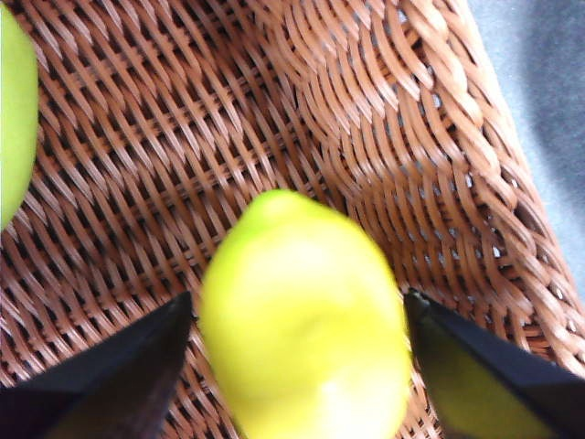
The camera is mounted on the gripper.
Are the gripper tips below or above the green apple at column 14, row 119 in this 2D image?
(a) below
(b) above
a
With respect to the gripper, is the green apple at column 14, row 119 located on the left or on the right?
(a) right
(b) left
b
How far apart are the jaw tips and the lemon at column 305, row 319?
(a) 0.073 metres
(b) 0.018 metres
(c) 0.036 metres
c
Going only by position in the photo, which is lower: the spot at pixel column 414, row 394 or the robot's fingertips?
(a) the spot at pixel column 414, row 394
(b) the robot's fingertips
a
